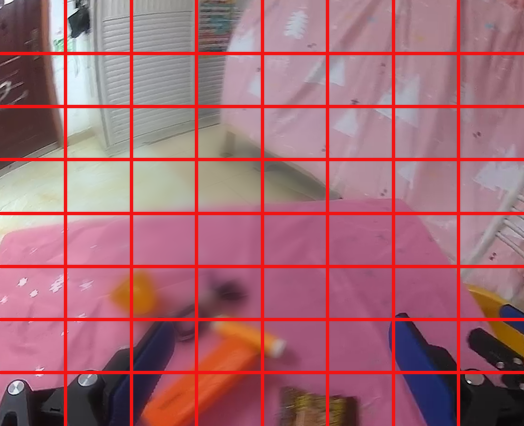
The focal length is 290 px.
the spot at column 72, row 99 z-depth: 75.5 inches
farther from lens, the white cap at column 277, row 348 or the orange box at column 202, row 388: the white cap
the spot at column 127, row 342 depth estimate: 7.8 inches
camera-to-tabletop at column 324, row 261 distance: 11.3 inches
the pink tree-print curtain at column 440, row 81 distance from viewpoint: 33.0 inches
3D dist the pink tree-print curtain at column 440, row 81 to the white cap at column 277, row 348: 43.6 inches
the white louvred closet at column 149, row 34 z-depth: 62.4 inches
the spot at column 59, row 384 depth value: 6.1 inches
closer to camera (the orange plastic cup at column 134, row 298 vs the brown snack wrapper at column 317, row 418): the brown snack wrapper
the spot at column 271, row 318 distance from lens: 9.1 inches
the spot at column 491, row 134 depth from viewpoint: 31.7 inches
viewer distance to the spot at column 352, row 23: 39.9 inches
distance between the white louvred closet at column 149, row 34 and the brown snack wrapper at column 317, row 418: 85.2 inches
